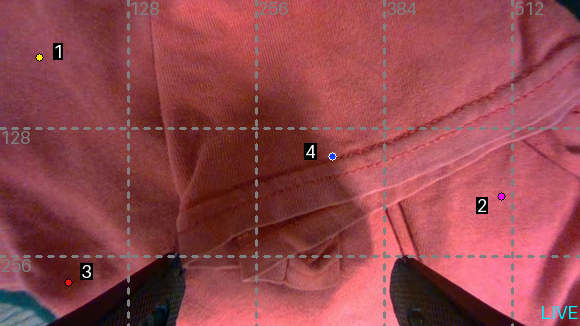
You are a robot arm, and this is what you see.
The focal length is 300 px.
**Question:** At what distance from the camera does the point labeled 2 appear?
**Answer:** 105 mm

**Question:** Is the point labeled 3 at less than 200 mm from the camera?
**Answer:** yes

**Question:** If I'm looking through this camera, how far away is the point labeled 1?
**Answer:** 97 mm

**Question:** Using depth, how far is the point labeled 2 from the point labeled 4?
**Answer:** 63 mm

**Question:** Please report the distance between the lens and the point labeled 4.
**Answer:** 102 mm

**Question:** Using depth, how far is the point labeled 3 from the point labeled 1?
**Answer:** 78 mm

